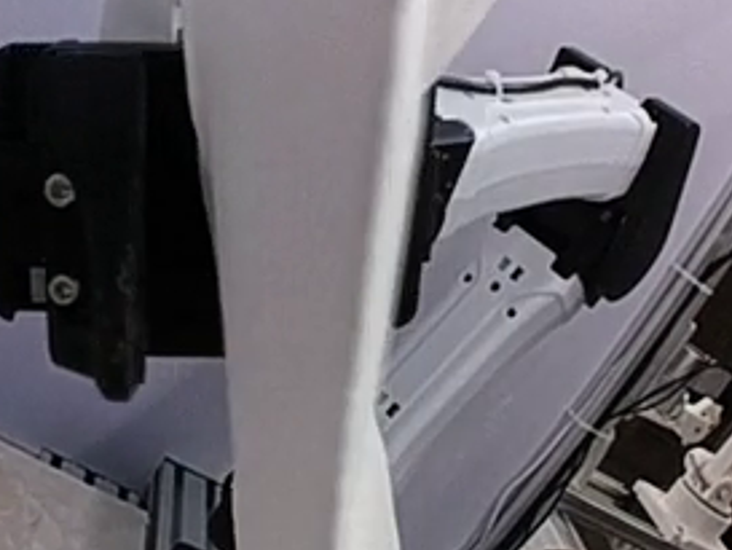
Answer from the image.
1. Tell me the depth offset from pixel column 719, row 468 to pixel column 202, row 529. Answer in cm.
I'd say -64.2 centimetres.
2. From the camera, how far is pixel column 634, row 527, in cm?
Its depth is about 129.2 centimetres.
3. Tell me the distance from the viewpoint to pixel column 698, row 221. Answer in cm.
76.3 centimetres.
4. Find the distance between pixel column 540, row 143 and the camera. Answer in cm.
Estimated at 43.5 centimetres.
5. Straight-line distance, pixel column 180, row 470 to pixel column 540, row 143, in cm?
My estimate is 46.7 centimetres.
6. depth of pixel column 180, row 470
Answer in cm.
Depth: 77.1 centimetres.
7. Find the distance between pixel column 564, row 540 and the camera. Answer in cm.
Depth: 112.8 centimetres.
